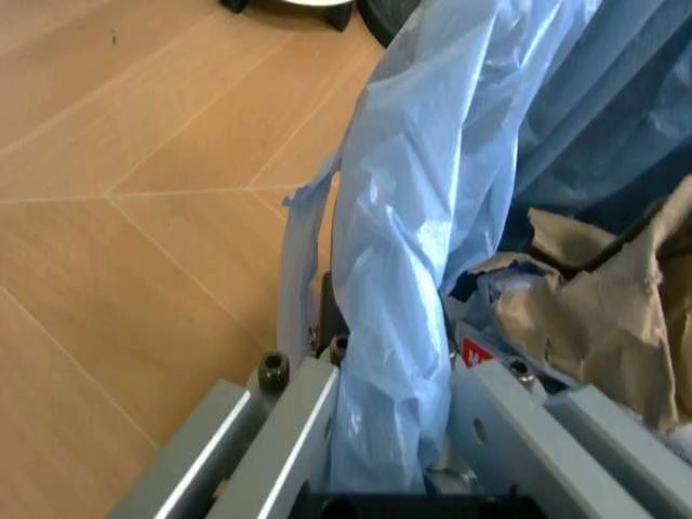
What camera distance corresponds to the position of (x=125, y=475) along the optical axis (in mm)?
365

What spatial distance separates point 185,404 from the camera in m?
0.406

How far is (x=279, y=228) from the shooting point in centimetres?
53.3

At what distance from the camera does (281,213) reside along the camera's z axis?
1.791ft

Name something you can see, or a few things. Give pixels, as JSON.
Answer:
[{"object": "light blue bag", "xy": [422, 269]}]
